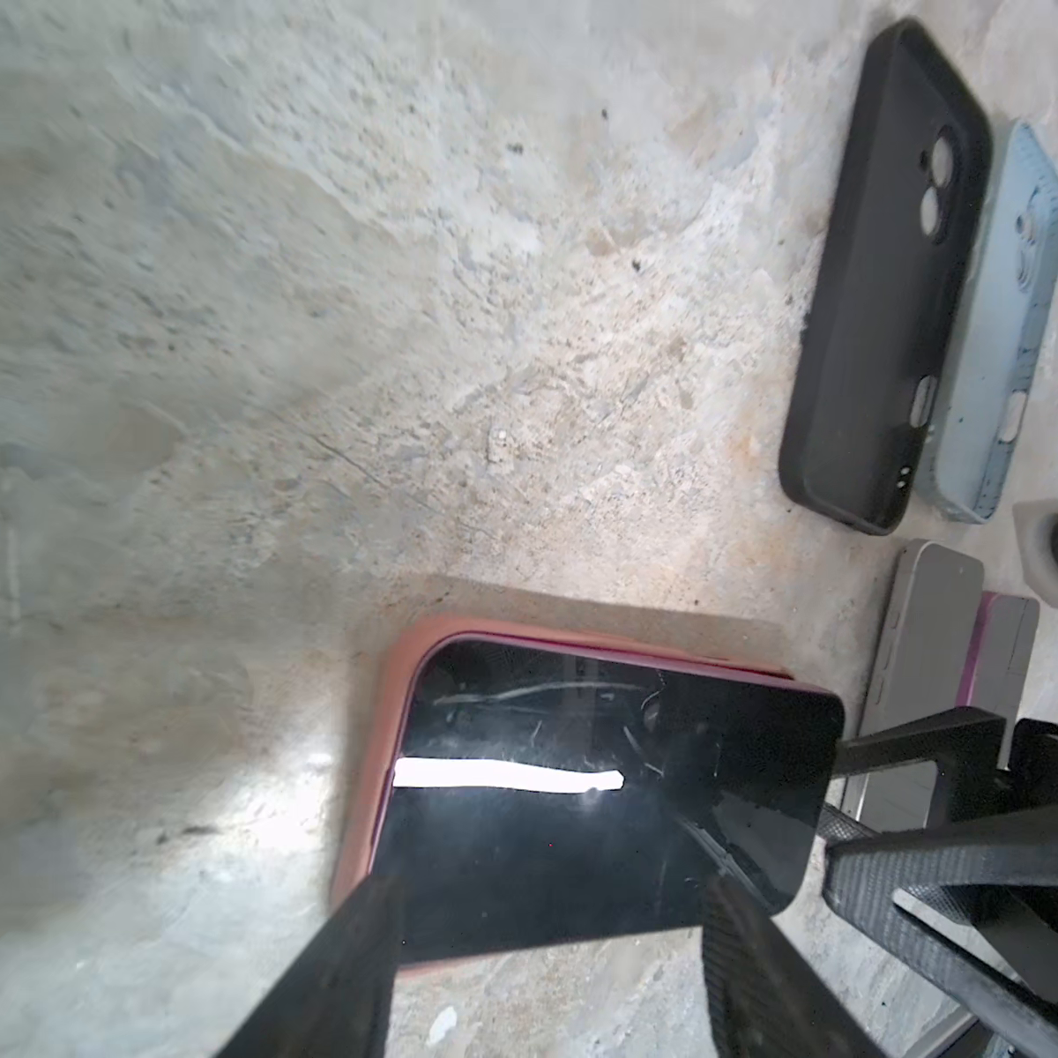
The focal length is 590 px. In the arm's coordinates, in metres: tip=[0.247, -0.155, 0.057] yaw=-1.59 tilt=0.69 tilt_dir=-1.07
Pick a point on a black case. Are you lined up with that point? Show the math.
Black case: at (891, 274)
Where the gripper would land, going straight down: (434, 792)
Gap right in the image ≈ 0.183 m
Gap up in the image ≈ 0.131 m
Image right, in the arm's axes = (cos(yaw), sin(yaw)) = (cos(-1.59), sin(-1.59)) = (-0.019, -1.000)
Image up, in the arm's axes = (-sin(yaw), cos(yaw)) = (1.000, -0.019)
Move = gap right * image right + gap up * image up = 0.183 * (-0.019, -1.000) + 0.131 * (1.000, -0.019) = (0.128, -0.185) m
Target = tip + move = (0.247, -0.155) + (0.128, -0.185) = (0.375, -0.340) m
Length of the move = sqrt(0.128^2 + (-0.185)^2) = 0.225 m
Lined up (within 0.02 m)? 0.225 >= 0.02, so no
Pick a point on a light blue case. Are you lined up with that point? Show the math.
Light blue case: at (1010, 320)
Where the gripper would land, going straight down: (434, 792)
Gap right in the image ≈ 0.293 m
Gap up in the image ≈ 0.130 m
Image right, in the arm's axes = (cos(yaw), sin(yaw)) = (cos(-1.59), sin(-1.59)) = (-0.019, -1.000)
Image up, in the arm's axes = (-sin(yaw), cos(yaw)) = (1.000, -0.019)
Move = gap right * image right + gap up * image up = 0.293 * (-0.019, -1.000) + 0.130 * (1.000, -0.019) = (0.124, -0.295) m
Target = tip + move = (0.247, -0.155) + (0.124, -0.295) = (0.371, -0.450) m
Length of the move = sqrt(0.124^2 + (-0.295)^2) = 0.320 m
Lined up (within 0.02 m)? 0.320 >= 0.02, so no
